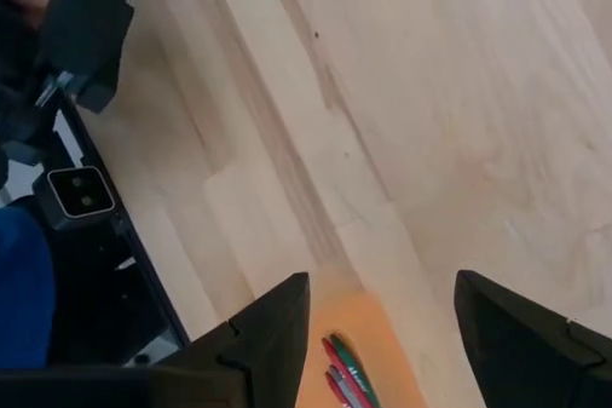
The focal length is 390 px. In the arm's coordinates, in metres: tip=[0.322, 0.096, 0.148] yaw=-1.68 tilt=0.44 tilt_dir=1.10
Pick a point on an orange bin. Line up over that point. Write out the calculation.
Orange bin: at (317, 400)
Spot straight below the gripper: (460, 202)
Gap right in the image ≈ -0.100 m
Gap up in the image ≈ -0.167 m
Image right, in the arm's axes = (cos(yaw), sin(yaw)) = (cos(-1.68), sin(-1.68)) = (-0.109, -0.994)
Image up, in the arm's axes = (-sin(yaw), cos(yaw)) = (0.994, -0.109)
Move = gap right × image right + gap up × image up = -0.100 × (-0.109, -0.994) + (-0.167) × (0.994, -0.109) = (-0.155, 0.118) m
New position = tip + move = (0.322, 0.096) + (-0.155, 0.118) = (0.167, 0.214) m
Distance to move = √((-0.155)² + 0.118²) = 0.195 m
Already lined up (within 0.02 m)? 0.195 ≥ 0.02, so no
